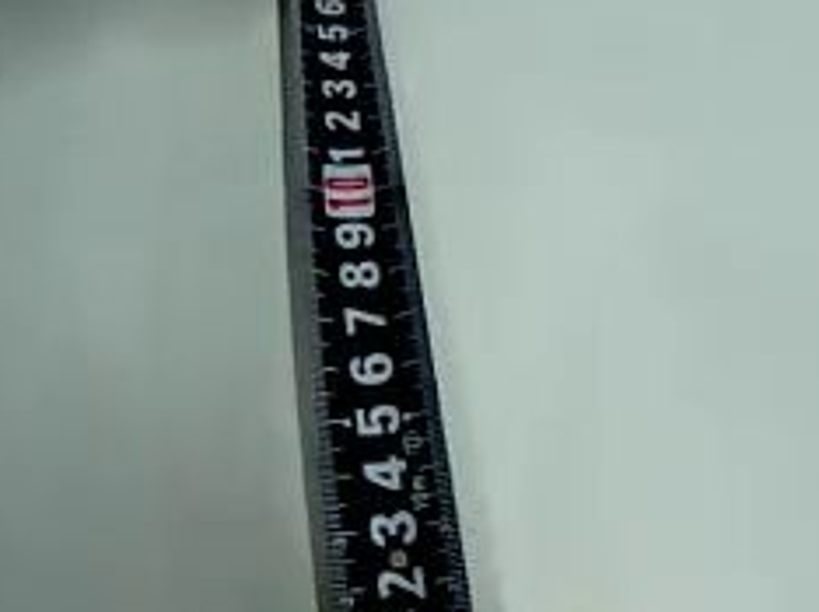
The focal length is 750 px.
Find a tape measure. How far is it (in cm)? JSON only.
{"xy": [386, 526], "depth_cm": 12.0}
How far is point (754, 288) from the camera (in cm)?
15.2
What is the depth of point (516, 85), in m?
0.176
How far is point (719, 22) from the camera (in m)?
0.185
